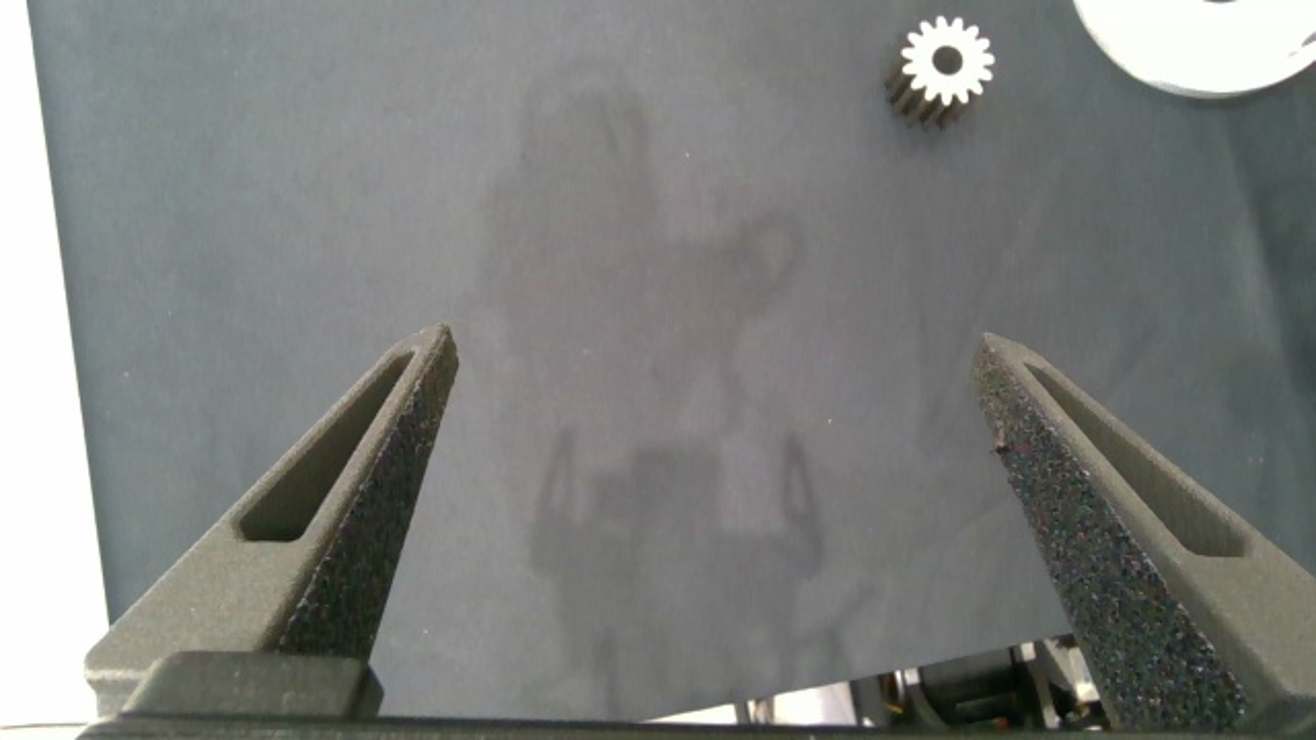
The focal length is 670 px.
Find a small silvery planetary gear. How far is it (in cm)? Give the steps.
Location: (934, 83)
Edges: (904, 52), (977, 94)
Apparent span = sqrt((977 - 904)^2 + (94 - 52)^2) = 84 px
Physical span: about 3.9 cm
Distance = focal length * physical span / apparent span = 670 * 3.9 / 84 = 31.1 cm
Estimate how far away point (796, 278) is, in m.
0.33
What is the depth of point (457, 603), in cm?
31.3
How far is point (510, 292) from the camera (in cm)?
32.5
